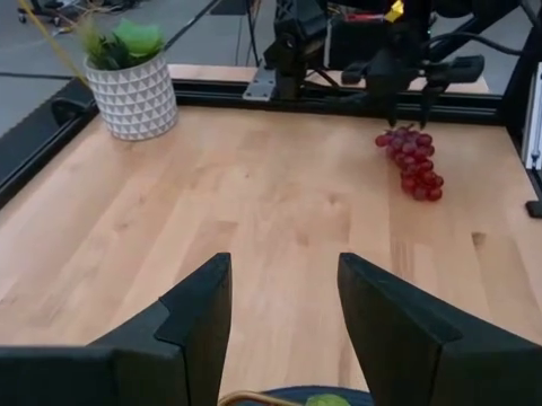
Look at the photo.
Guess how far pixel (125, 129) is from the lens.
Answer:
23.8 in
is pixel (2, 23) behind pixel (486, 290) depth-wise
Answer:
Yes
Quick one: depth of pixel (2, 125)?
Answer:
94.2 in
